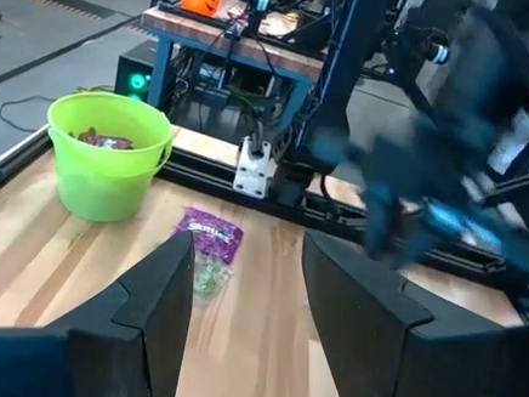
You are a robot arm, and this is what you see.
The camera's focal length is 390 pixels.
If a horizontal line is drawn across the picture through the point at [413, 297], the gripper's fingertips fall above it.
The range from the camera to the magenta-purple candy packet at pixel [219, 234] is 52.4 centimeters.
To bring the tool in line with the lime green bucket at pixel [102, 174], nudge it left.
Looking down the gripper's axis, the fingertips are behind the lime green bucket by 30.7 centimeters.
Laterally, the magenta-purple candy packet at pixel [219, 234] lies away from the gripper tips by 0.9 centimeters left.
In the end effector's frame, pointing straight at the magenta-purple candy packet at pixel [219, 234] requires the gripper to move down.
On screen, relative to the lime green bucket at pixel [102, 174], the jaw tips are lower.
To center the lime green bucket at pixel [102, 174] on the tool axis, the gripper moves 13.6 centimeters left and 8.3 centimeters down.
